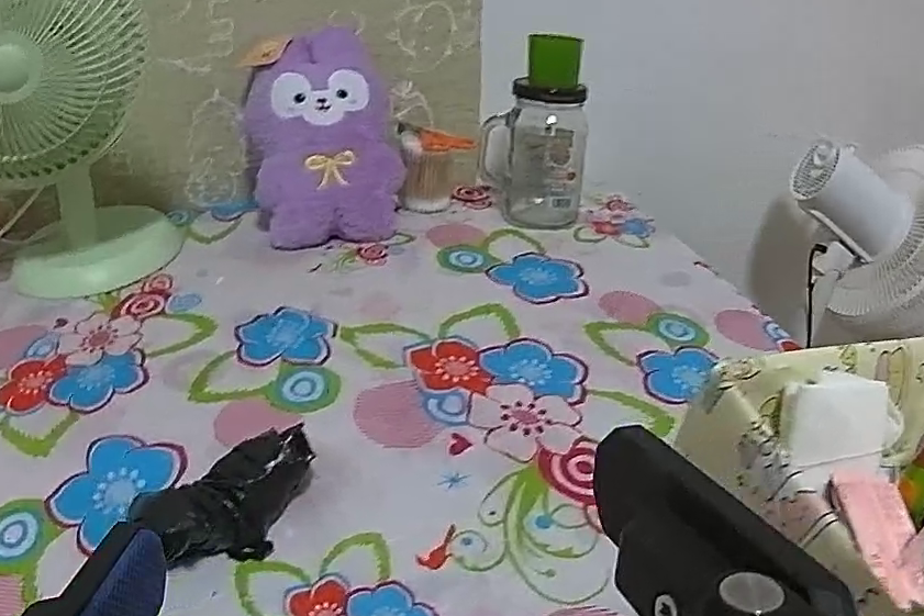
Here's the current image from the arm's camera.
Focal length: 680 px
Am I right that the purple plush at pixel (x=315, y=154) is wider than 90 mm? yep
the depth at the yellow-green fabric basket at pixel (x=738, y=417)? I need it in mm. about 255 mm
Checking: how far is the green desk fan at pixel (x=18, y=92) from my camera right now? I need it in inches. about 15.7 in
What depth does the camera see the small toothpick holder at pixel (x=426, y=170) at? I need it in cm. about 66.2 cm
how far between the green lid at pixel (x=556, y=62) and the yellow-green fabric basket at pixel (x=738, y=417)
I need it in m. about 0.436 m
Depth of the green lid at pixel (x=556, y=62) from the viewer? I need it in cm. about 57.9 cm
